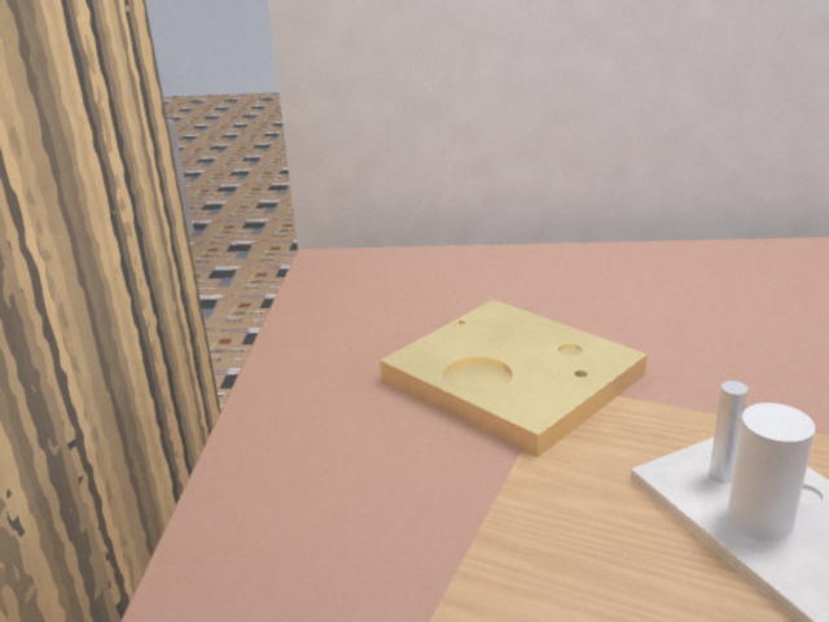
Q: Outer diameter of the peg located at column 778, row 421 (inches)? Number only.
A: 1.5
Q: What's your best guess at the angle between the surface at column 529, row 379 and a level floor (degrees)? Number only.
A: 0
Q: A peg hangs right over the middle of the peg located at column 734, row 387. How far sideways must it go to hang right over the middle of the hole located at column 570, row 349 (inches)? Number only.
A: 6.6
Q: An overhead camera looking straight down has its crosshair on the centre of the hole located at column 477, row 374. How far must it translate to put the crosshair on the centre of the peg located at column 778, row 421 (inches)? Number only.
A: 8.8
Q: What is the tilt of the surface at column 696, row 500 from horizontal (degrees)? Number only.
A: 0
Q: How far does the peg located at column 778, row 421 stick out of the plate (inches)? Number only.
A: 2.7
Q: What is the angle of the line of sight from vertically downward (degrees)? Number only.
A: 63
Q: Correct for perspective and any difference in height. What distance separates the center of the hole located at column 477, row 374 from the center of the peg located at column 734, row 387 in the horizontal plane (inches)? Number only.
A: 7.4
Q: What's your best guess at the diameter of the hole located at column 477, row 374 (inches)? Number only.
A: 2.1
